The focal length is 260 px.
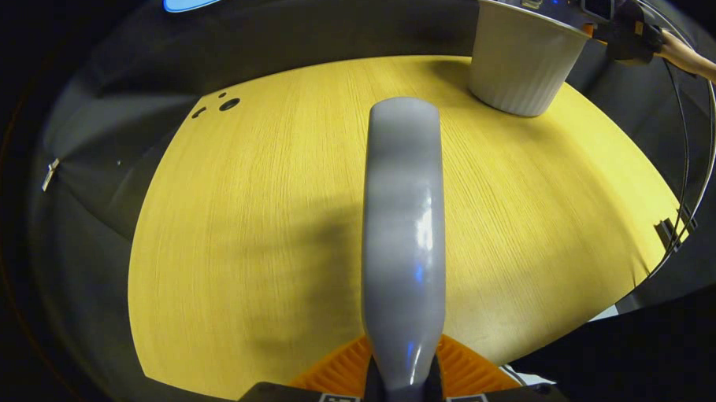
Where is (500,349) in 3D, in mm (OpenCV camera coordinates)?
(143, 179, 189)

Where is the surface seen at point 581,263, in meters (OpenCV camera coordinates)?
(0.292, 0.090, 0.226)

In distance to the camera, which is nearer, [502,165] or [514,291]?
[514,291]

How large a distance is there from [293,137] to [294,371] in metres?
0.390

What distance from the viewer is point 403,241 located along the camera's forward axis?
100mm

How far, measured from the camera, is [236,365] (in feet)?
0.691

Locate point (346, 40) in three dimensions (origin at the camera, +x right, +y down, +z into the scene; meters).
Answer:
(-0.057, -0.479, 0.539)

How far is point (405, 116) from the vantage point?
0.120 meters

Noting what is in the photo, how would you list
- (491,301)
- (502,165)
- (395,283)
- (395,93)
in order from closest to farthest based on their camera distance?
1. (395,283)
2. (491,301)
3. (502,165)
4. (395,93)

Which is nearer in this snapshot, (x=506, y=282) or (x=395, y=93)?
(x=506, y=282)

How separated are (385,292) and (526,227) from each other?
269mm

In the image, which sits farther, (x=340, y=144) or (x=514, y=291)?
(x=340, y=144)

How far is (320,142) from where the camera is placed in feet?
1.306

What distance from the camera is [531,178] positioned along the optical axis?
31.6cm

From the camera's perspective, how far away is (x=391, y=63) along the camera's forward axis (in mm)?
576

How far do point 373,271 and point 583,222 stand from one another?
14.14 inches

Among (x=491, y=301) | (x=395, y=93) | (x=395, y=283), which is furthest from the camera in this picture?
(x=395, y=93)

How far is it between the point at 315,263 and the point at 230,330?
0.487ft

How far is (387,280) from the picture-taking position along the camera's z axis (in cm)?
9.6

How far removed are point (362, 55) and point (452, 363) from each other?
0.747m

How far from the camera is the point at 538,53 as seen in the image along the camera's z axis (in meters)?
0.270

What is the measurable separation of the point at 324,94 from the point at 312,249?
1.258 ft

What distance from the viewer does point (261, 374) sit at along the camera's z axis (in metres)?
0.203
